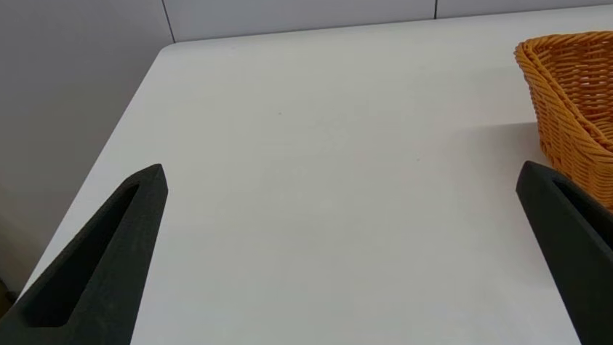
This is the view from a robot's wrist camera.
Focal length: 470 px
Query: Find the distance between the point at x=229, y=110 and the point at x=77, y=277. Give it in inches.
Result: Approx. 18.7 inches.
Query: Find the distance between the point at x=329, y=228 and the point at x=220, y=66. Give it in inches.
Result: Approx. 13.6 inches.
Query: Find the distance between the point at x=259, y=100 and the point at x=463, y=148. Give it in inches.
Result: Approx. 9.5 inches.
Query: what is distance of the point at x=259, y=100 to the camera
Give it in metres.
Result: Approx. 0.561 metres.
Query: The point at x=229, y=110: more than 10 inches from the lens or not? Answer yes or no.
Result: Yes.
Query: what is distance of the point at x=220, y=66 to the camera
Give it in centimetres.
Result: Approx. 64.5 centimetres.
